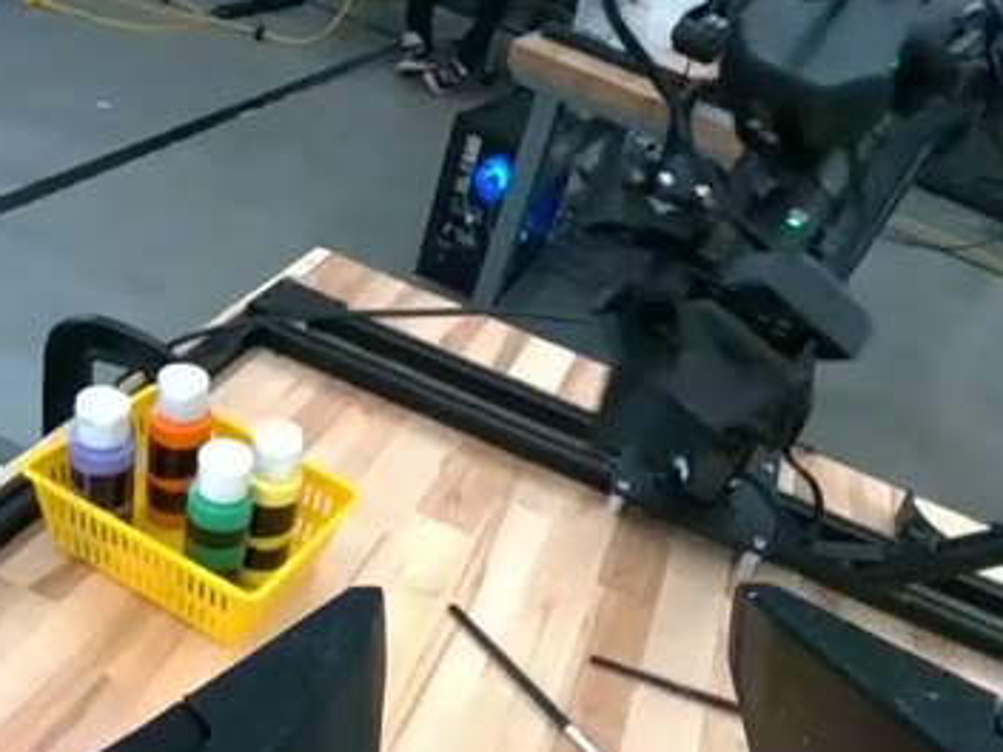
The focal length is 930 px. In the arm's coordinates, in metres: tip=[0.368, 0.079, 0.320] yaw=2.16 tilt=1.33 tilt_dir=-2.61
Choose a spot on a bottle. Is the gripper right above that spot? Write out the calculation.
Bottle: at (101, 445)
Spot straight below the gripper: below the image
Error right in the image ~ -0.162 m
Error up in the image ~ 0.320 m
Image right, in the arm's axes = (cos(yaw), sin(yaw)) = (cos(2.16), sin(2.16)) = (-0.556, 0.831)
Image up, in the arm's axes = (-sin(yaw), cos(yaw)) = (-0.831, -0.556)
Move = error right * image right + error up * image up = -0.162 * (-0.556, 0.831) + 0.320 * (-0.831, -0.556) = (-0.176, -0.313) m
New position = tip + move = (0.368, 0.079) + (-0.176, -0.313) = (0.192, -0.234) m
Distance to move = sqrt((-0.176)**2 + (-0.313)**2) = 0.359 m
Lined up (within 0.02 m)? 0.359 >= 0.02, so no
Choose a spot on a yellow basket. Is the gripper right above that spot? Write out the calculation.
Yellow basket: at (229, 608)
Spot straight below the gripper: below the image
Error right in the image ~ -0.079 m
Error up in the image ~ 0.272 m
Image right, in the arm's axes = (cos(yaw), sin(yaw)) = (cos(2.16), sin(2.16)) = (-0.556, 0.831)
Image up, in the arm's axes = (-sin(yaw), cos(yaw)) = (-0.831, -0.556)
Move = error right * image right + error up * image up = -0.079 * (-0.556, 0.831) + 0.272 * (-0.831, -0.556) = (-0.182, -0.217) m
New position = tip + move = (0.368, 0.079) + (-0.182, -0.217) = (0.186, -0.138) m
Distance to move = sqrt((-0.182)**2 + (-0.217)**2) = 0.283 m
Lined up (within 0.02 m)? 0.283 >= 0.02, so no
